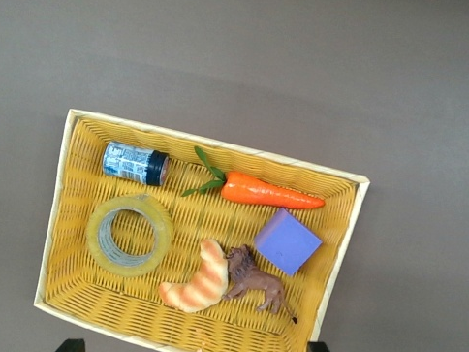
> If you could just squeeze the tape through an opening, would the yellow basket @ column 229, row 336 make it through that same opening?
no
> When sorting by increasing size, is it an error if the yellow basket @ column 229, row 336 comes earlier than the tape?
yes
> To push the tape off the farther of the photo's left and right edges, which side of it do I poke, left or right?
left
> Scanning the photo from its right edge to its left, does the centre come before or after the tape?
before
